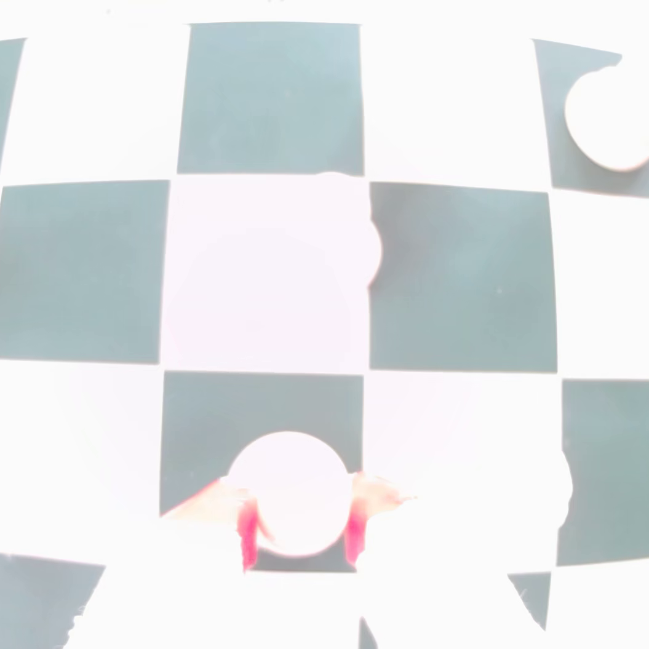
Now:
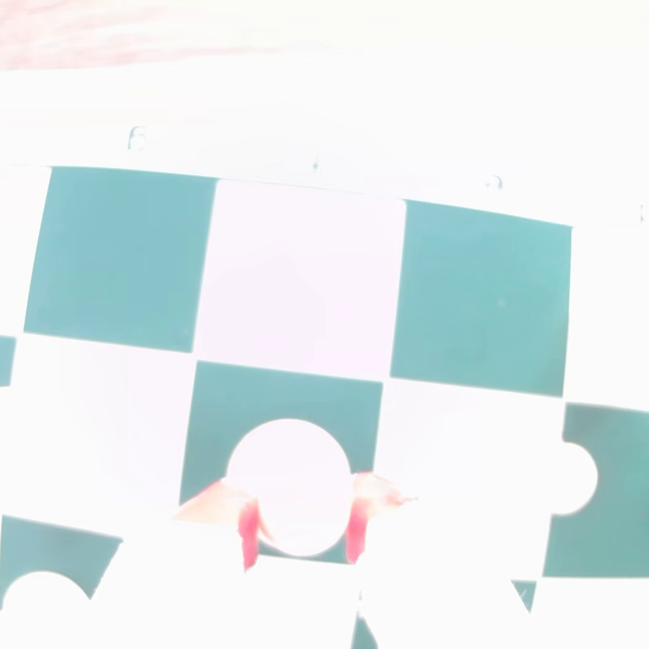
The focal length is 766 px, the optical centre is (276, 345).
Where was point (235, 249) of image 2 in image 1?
[38, 89]
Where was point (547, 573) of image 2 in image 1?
[376, 364]
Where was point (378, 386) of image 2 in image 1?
[166, 184]
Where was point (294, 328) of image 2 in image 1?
[88, 144]
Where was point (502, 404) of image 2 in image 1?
[297, 188]
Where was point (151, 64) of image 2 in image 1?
out of view
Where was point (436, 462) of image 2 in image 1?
[231, 249]
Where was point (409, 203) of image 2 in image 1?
[194, 27]
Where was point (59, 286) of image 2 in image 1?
out of view
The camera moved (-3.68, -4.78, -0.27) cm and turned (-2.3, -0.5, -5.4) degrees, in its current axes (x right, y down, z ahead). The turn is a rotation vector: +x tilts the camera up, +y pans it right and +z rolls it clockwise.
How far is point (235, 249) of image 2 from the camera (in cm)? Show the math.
Same point in image 1: (38, 89)
Lens distortion: too large to triangulate
Depth ~ 15.2 cm
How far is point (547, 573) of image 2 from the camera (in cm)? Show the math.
Same point in image 1: (376, 364)
Lens distortion: too large to triangulate
Depth ~ 14.3 cm
